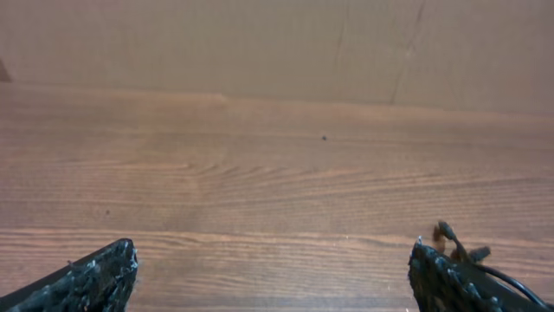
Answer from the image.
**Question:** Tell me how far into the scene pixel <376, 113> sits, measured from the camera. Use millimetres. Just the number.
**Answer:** 587

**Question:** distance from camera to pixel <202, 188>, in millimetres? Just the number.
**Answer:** 358

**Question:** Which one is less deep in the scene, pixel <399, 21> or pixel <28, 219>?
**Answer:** pixel <28, 219>

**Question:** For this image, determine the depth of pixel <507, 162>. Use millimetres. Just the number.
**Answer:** 470

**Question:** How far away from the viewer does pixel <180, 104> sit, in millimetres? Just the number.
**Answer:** 552

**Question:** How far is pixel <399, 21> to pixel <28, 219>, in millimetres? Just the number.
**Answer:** 653

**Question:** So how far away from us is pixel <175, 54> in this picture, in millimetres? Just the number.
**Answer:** 561

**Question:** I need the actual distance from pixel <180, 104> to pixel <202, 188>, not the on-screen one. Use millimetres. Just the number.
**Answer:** 258

